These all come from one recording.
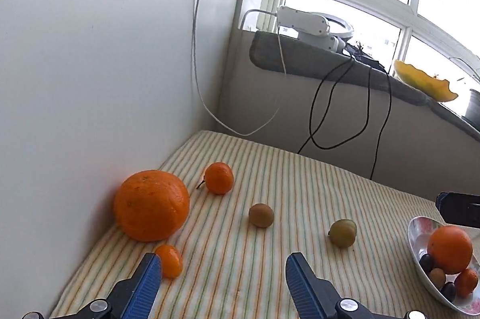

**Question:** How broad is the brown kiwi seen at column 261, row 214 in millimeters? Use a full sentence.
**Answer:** The real-world width of the brown kiwi seen at column 261, row 214 is close to 27 mm.

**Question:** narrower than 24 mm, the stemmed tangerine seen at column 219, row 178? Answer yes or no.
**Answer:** No.

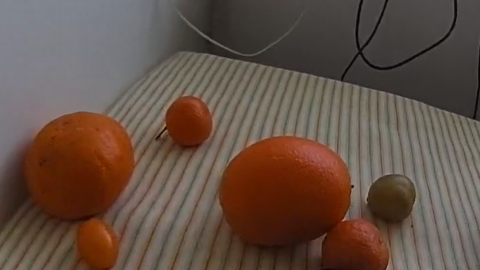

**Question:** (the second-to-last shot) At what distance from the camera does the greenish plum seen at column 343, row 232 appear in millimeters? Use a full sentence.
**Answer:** The depth of the greenish plum seen at column 343, row 232 is 246 mm.

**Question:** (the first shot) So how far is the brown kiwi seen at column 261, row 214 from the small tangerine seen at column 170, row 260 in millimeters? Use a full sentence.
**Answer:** A string stretched from the brown kiwi seen at column 261, row 214 to the small tangerine seen at column 170, row 260 would measure 110 mm.

